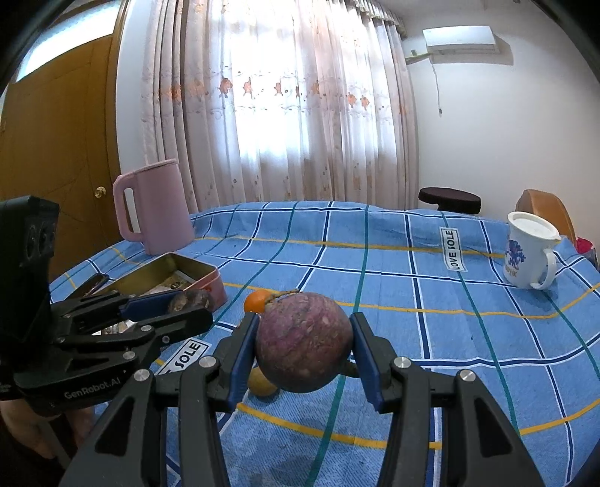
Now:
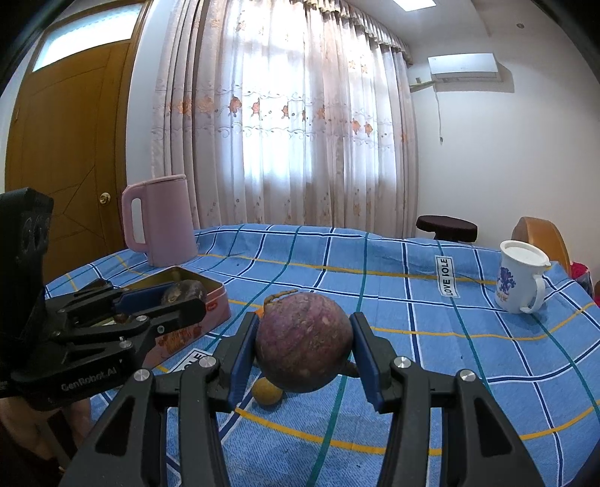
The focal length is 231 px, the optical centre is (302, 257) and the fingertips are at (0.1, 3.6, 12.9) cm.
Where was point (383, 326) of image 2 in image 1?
[387, 305]
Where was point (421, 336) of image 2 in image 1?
[428, 315]
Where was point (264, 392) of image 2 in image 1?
[260, 382]
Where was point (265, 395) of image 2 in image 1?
[261, 385]
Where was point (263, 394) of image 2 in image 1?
[259, 385]
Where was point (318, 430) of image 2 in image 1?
[318, 423]
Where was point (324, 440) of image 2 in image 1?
[325, 434]
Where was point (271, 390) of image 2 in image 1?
[267, 381]
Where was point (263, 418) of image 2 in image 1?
[260, 410]
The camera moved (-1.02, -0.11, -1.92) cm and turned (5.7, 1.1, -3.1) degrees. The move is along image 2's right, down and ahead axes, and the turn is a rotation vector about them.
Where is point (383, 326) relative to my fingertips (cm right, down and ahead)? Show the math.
In image 1: (387, 305)
Lens distortion: small
Without the rotation = (387, 305) rotated by (-5.7, -1.1, 3.1) degrees = (381, 334)
Parallax in y = 334 - 326 = 8 px, too small to triangulate
Depth ~ 26.8 cm
Right of the camera ~ 10.1 cm
Down from the camera ~ 8.7 cm
From the fingertips = (right, down, depth) - fingertips = (10.1, 8.7, 26.8) - (0.1, 3.6, 12.9) = (10.0, 5.1, 13.9) cm
Would the fingertips close on that exact spot? no
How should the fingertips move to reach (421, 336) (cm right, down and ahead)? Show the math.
In image 1: (428, 315)
Lens distortion: too large to triangulate
Depth ~ 24.0 cm
Right of the camera ~ 14.3 cm
Down from the camera ~ 9.6 cm
From the fingertips = (right, down, depth) - fingertips = (14.3, 9.6, 24.0) - (0.1, 3.6, 12.9) = (14.2, 6.0, 11.1) cm
Would the fingertips close on that exact spot? no
